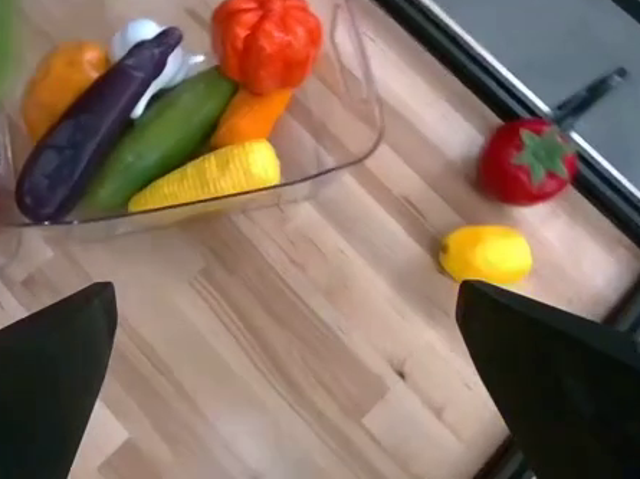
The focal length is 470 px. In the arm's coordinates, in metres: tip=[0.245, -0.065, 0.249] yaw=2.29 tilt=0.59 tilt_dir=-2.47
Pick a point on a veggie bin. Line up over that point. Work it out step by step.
Veggie bin: at (327, 131)
Spot straight below the gripper: (253, 323)
Gap right in the picture ≈ 0.064 m
Gap up in the picture ≈ 0.164 m
Picture right, in the arm's axes = (cos(yaw), sin(yaw)) = (cos(2.29), sin(2.29)) = (-0.659, 0.752)
Picture up, in the arm's axes = (-sin(yaw), cos(yaw)) = (-0.752, -0.659)
Move = gap right × picture right + gap up × picture up = 0.064 × (-0.659, 0.752) + 0.164 × (-0.752, -0.659) = (-0.166, -0.060) m
Goal = tip + move = (0.245, -0.065) + (-0.166, -0.060) = (0.079, -0.125) m
Distance to move = √((-0.166)² + (-0.060)²) = 0.177 m
Already lined up (within 0.02 m)? 0.177 ≥ 0.02, so no
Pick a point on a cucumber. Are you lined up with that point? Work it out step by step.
Cucumber: at (158, 146)
Spot straight below the gripper: (253, 323)
Gap right in the picture ≈ -0.073 m
Gap up in the picture ≈ 0.129 m
Picture right, in the arm's axes = (cos(yaw), sin(yaw)) = (cos(2.29), sin(2.29)) = (-0.659, 0.752)
Picture up, in the arm's axes = (-sin(yaw), cos(yaw)) = (-0.752, -0.659)
Move = gap right × picture right + gap up × picture up = -0.073 × (-0.659, 0.752) + 0.129 × (-0.752, -0.659) = (-0.049, -0.140) m
Goal = tip + move = (0.245, -0.065) + (-0.049, -0.140) = (0.196, -0.205) m
Distance to move = √((-0.049)² + (-0.140)²) = 0.148 m
Lined up (within 0.02 m)? 0.148 ≥ 0.02, so no
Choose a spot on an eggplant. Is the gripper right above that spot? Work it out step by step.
Eggplant: at (65, 160)
Spot straight below the gripper: (253, 323)
Gap right in the picture ≈ -0.126 m
Gap up in the picture ≈ 0.101 m
Picture right, in the arm's axes = (cos(yaw), sin(yaw)) = (cos(2.29), sin(2.29)) = (-0.659, 0.752)
Picture up, in the arm's axes = (-sin(yaw), cos(yaw)) = (-0.752, -0.659)
Move = gap right × picture right + gap up × picture up = -0.126 × (-0.659, 0.752) + 0.101 × (-0.752, -0.659) = (0.007, -0.161) m
Goal = tip + move = (0.245, -0.065) + (0.007, -0.161) = (0.252, -0.226) m
Distance to move = √(0.007² + (-0.161)²) = 0.161 m
Lined up (within 0.02 m)? 0.161 ≥ 0.02, so no
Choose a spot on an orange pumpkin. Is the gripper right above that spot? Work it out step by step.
Orange pumpkin: at (266, 28)
Spot straight below the gripper: (253, 323)
Gap right in the picture ≈ 0.005 m
Gap up in the picture ≈ 0.197 m
Picture right, in the arm's axes = (cos(yaw), sin(yaw)) = (cos(2.29), sin(2.29)) = (-0.659, 0.752)
Picture up, in the arm's axes = (-sin(yaw), cos(yaw)) = (-0.752, -0.659)
Move = gap right × picture right + gap up × picture up = 0.005 × (-0.659, 0.752) + 0.197 × (-0.752, -0.659) = (-0.151, -0.126) m
Goal = tip + move = (0.245, -0.065) + (-0.151, -0.126) = (0.094, -0.191) m
Distance to move = √((-0.151)² + (-0.126)²) = 0.197 m
Lined up (within 0.02 m)? 0.197 ≥ 0.02, so no
